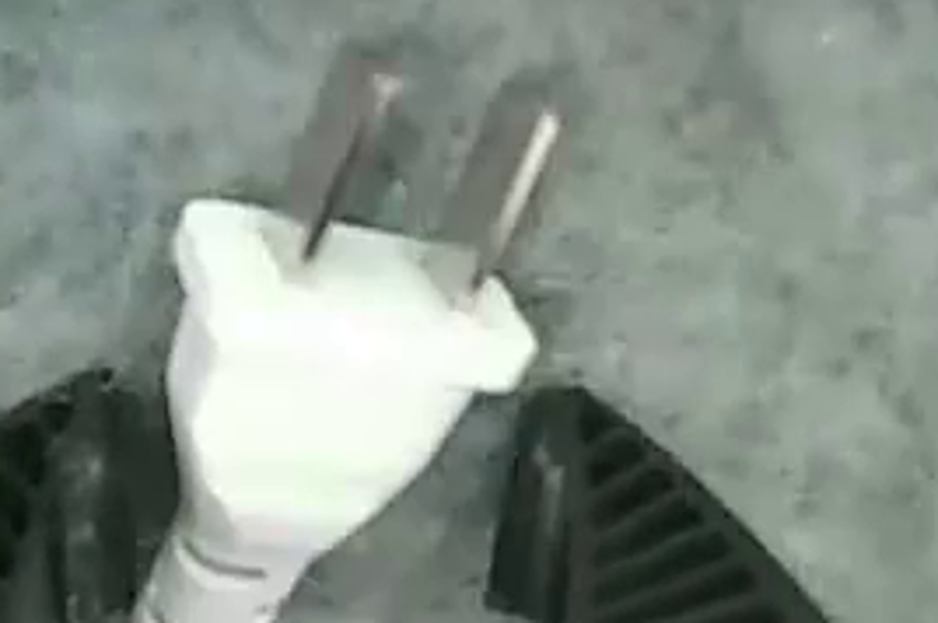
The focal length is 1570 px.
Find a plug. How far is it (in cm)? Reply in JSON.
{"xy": [341, 344], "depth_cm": 10.0}
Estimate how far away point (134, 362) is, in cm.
11.6
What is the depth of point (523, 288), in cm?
11.5
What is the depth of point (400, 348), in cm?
10.0
